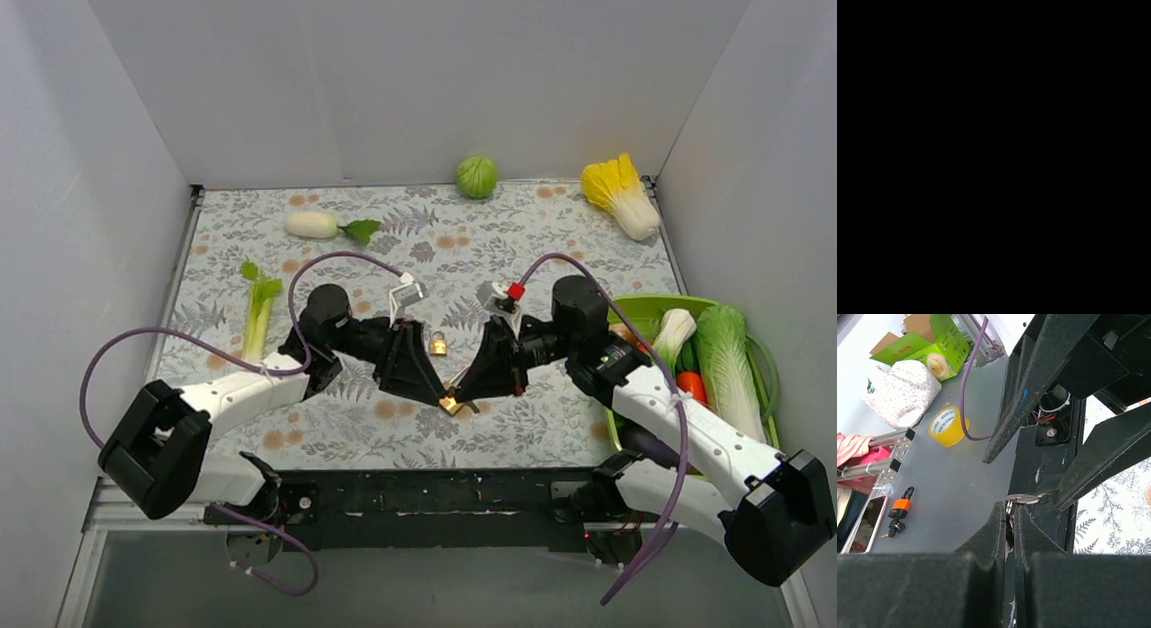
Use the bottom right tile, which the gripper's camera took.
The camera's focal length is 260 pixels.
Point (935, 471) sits 63.5 cm from the camera.
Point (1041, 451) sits 48.0 cm from the camera.
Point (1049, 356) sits 11.5 cm from the camera.
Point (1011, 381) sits 16.7 cm from the camera.
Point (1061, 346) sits 11.2 cm from the camera.
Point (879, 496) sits 70.6 cm from the camera.
